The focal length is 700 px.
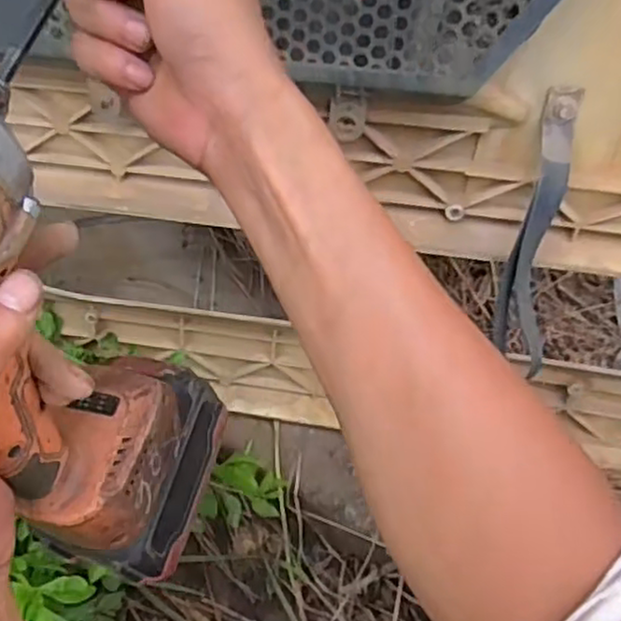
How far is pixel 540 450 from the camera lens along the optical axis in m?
0.267

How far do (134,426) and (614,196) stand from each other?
37.3cm

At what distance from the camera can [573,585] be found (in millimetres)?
250

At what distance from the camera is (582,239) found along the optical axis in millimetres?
537

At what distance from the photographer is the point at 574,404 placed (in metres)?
0.638

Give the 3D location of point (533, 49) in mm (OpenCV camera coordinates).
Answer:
(138, -164, 473)

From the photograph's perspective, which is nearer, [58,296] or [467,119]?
[467,119]

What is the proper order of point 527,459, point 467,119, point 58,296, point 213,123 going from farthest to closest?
point 58,296 → point 467,119 → point 213,123 → point 527,459

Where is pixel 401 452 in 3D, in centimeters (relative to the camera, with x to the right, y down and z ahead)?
(3.4, 5.5, 27.4)

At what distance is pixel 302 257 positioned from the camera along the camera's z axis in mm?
290

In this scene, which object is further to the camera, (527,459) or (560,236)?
(560,236)

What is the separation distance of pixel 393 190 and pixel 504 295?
109 mm

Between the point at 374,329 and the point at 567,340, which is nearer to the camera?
the point at 374,329

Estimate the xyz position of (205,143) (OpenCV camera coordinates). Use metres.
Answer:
(-0.045, -0.071, 0.297)

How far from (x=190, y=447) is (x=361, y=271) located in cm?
15.6

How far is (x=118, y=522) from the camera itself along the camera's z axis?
12.65 inches

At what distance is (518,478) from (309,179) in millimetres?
138

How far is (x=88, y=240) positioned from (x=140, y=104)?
1.427ft

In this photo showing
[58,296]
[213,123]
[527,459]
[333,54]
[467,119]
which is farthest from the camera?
[58,296]

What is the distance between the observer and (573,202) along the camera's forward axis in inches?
20.65

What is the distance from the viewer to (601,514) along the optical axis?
263 mm

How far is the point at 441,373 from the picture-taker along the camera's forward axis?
0.268 metres

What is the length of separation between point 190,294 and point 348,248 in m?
0.482
